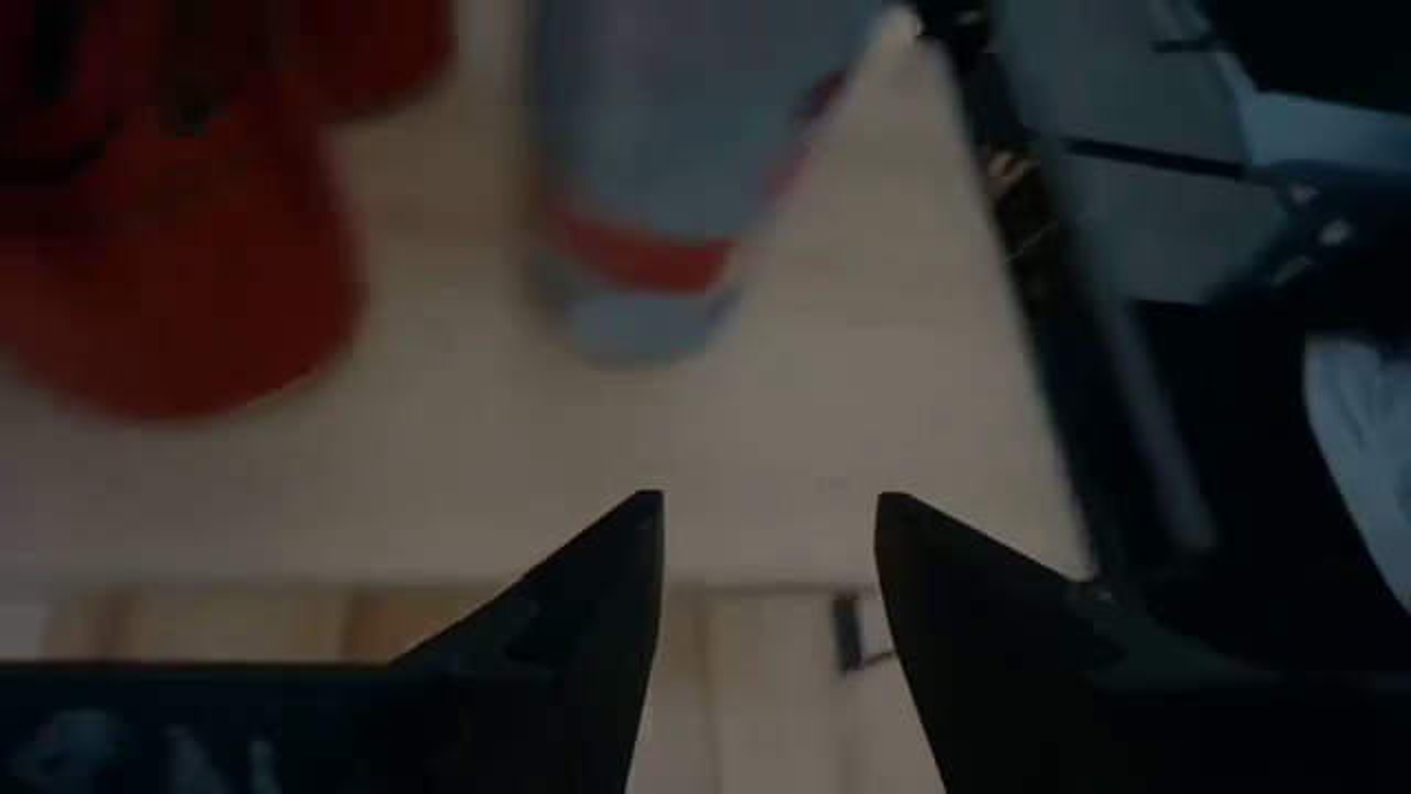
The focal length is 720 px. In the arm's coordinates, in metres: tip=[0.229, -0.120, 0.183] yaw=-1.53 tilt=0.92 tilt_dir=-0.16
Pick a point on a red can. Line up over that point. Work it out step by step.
Red can: pixel (173, 142)
Where the gripper would land: (701, 609)
Offset right in the image ≈ -0.093 m
Offset up in the image ≈ 0.044 m
Image right, in the arm's axes = (cos(yaw), sin(yaw)) = (cos(-1.53), sin(-1.53)) = (0.041, -0.999)
Image up, in the arm's axes = (-sin(yaw), cos(yaw)) = (0.999, 0.041)
Move = offset right · image right + offset up · image up = -0.093 · (0.041, -0.999) + 0.044 · (0.999, 0.041) = (0.040, 0.095) m
Target = tip + move = (0.229, -0.120) + (0.040, 0.095) = (0.269, -0.025) m
Distance to move = √(0.040² + 0.095²) = 0.103 m
Lined up before the move (within 0.02 m)? 0.103 ≥ 0.02, so no
